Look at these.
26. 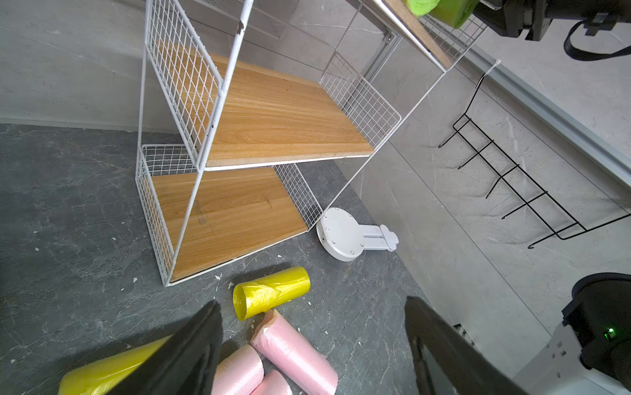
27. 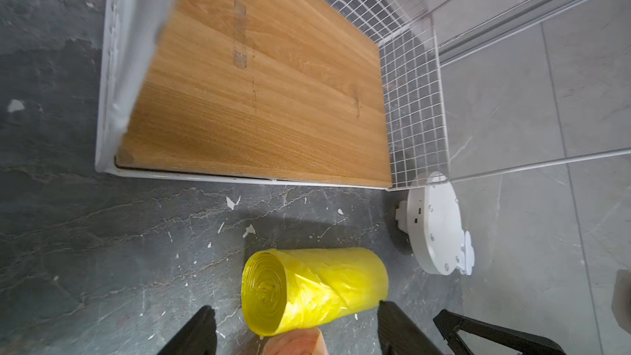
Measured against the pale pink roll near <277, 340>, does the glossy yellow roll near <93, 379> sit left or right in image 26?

left

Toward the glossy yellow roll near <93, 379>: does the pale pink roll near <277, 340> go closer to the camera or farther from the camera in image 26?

closer

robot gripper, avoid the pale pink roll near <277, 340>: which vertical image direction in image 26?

up

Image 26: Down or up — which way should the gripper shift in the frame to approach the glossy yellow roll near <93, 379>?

down

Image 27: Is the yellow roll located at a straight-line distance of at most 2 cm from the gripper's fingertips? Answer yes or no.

no

